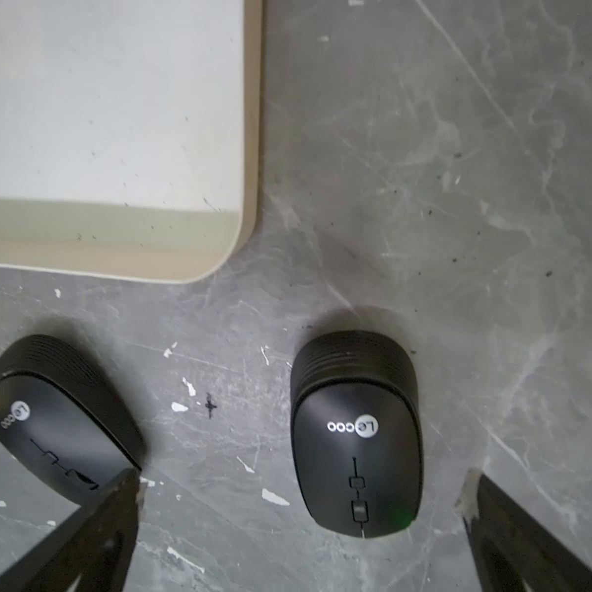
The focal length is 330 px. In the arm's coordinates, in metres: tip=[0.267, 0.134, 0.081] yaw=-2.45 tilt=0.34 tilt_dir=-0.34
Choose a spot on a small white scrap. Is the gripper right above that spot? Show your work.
Small white scrap: at (270, 496)
Where the gripper would land: (321, 406)
Offset right in the picture ≈ -0.029 m
Offset up in the picture ≈ -0.069 m
Picture right, in the arm's axes = (cos(yaw), sin(yaw)) = (cos(-2.45), sin(-2.45)) = (-0.770, -0.638)
Picture up, in the arm's axes = (-sin(yaw), cos(yaw)) = (0.638, -0.770)
Move = offset right × picture right + offset up × picture up = -0.029 × (-0.770, -0.638) + (-0.069) × (0.638, -0.770) = (-0.022, 0.072) m
Target = tip + move = (0.267, 0.134) + (-0.022, 0.072) = (0.245, 0.206) m
Distance to move = √((-0.022)² + 0.072²) = 0.075 m
Lined up (within 0.02 m)? 0.075 ≥ 0.02, so no
